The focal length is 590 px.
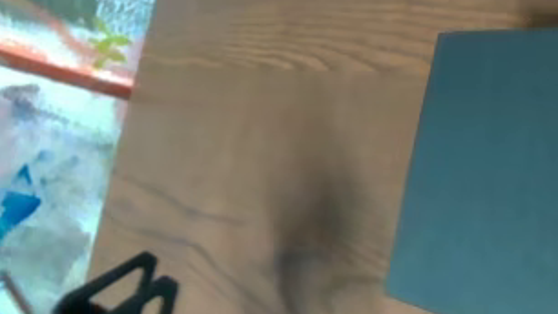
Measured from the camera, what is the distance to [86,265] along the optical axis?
3.524 feet

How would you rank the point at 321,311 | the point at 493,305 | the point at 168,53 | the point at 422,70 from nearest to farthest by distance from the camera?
the point at 493,305 → the point at 422,70 → the point at 321,311 → the point at 168,53

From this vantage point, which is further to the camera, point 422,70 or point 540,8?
point 422,70

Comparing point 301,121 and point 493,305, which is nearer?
point 493,305

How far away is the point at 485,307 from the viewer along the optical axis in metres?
0.324

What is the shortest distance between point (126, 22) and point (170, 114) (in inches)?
9.43

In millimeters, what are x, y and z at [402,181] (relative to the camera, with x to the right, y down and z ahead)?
(108, 21, 506)

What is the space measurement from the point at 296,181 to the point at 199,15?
37.4 cm

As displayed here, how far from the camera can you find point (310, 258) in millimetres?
586

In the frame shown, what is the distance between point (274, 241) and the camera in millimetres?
639

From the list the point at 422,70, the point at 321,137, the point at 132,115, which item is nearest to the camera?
the point at 422,70

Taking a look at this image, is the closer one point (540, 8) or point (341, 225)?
point (540, 8)

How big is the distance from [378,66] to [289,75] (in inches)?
5.75

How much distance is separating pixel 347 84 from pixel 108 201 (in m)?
0.570

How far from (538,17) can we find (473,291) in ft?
0.731

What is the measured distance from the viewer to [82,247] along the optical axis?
3.502 ft

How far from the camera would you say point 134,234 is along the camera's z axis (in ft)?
3.037

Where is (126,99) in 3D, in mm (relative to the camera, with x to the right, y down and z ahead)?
(-253, -98, 1074)

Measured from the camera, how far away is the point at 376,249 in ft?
1.692

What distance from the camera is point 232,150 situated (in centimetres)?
74.4

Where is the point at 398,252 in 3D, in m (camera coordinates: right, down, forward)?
(0.080, 0.064, 0.387)

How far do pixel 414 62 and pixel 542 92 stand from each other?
210mm

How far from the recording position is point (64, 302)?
0.507 m
